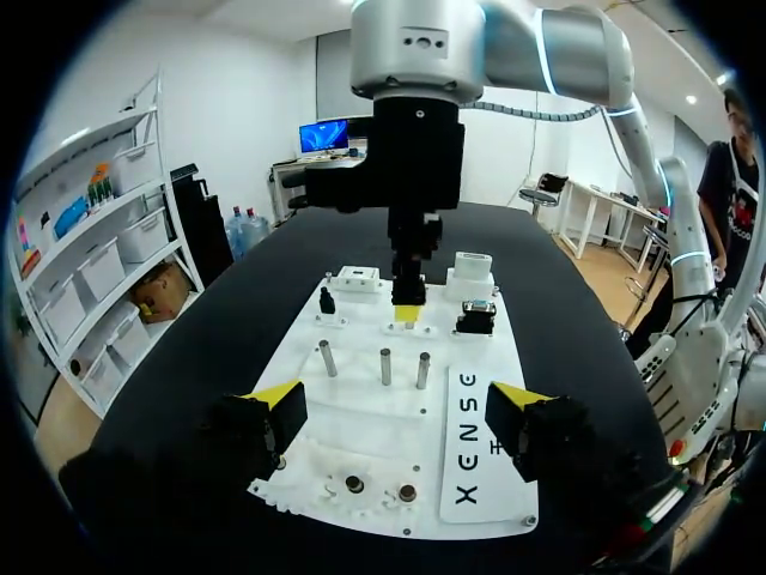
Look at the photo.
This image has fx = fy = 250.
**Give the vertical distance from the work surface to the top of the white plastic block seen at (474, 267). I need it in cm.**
6 cm

